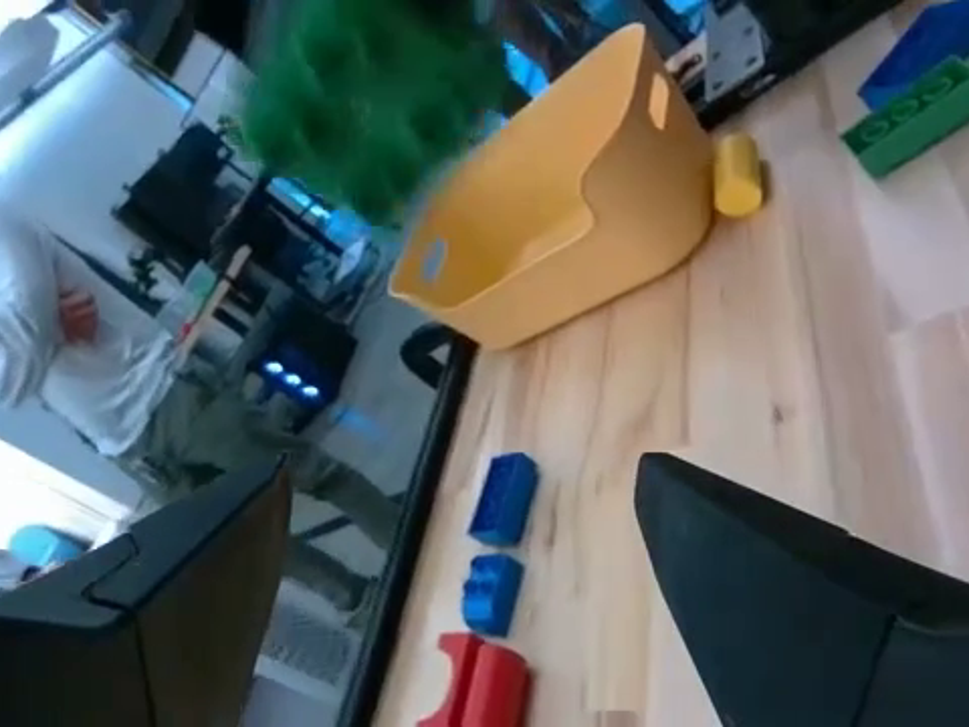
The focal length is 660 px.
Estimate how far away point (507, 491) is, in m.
0.46
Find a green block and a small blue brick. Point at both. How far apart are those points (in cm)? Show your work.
Green block: at (949, 99), depth ~ 35.1 cm
Small blue brick: at (491, 588), depth ~ 42.2 cm
Difference in the image plane ~ 37.5 cm
Depth difference = 42.2 - 35.1 = 7.1 cm
Straight-line distance = sqrt(difference in the image plane**2 + depth difference**2) = sqrt(37.5**2 + 7.1**2) = 38.2 cm
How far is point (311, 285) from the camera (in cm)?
451.2
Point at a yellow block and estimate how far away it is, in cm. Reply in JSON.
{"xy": [737, 168], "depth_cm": 45.4}
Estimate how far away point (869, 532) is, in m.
0.28
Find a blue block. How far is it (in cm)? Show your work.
Location: (499, 517)
Edge pixels: (491, 546), (519, 453)
Apparent size = sqrt((519 - 491)**2 + (546 - 453)**2) = 97 px
Real size ~ 6.9 cm
Distance = focal length * real size / apparent size = 660 * 6.9 / 97 = 46.9 cm
